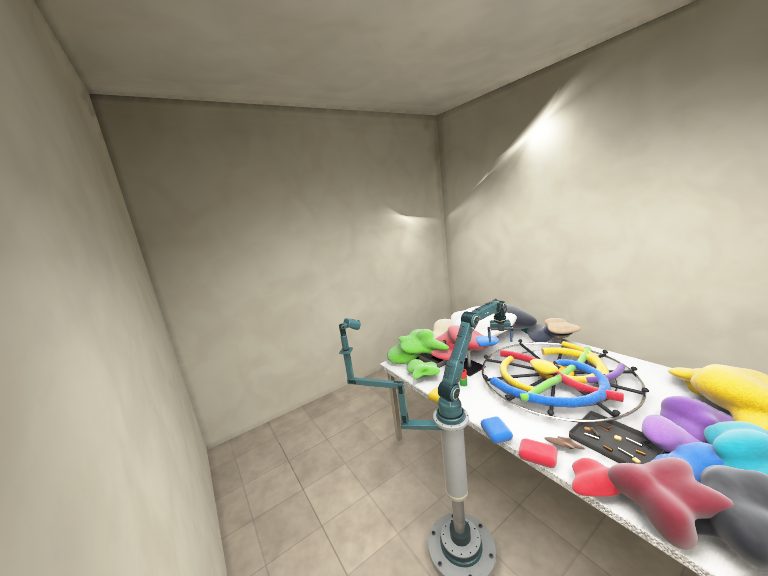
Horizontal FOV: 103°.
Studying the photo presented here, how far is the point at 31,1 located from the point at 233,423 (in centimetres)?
299.0

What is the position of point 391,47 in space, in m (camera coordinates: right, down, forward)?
(0.049, -1.567, 2.006)

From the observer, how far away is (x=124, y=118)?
2215mm

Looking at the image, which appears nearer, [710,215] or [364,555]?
[364,555]

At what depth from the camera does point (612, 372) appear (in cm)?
186.9

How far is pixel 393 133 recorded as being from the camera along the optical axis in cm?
348.2

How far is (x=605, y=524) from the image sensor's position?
1820 mm

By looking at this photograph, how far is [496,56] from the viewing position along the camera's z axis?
234.5 centimetres

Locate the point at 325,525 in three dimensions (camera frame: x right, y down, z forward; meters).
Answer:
(-0.385, 1.563, 2.026)

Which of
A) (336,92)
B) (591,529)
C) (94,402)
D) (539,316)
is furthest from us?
(539,316)

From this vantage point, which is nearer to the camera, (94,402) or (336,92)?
(94,402)

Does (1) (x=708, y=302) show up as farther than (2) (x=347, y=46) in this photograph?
Yes

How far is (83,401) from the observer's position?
617 millimetres

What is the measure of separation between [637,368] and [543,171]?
6.127ft

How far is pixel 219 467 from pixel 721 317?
4.035 metres

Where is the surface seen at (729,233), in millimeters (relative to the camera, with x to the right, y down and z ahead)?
(2289, -361, 2041)

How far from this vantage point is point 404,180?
366.0cm

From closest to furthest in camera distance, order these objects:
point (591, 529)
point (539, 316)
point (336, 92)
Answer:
1. point (591, 529)
2. point (336, 92)
3. point (539, 316)

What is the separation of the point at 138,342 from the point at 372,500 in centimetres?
179.8

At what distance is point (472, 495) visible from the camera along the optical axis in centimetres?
209.9

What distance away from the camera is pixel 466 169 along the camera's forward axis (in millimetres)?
3625

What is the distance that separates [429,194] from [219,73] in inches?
98.76

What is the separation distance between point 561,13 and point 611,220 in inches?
60.65
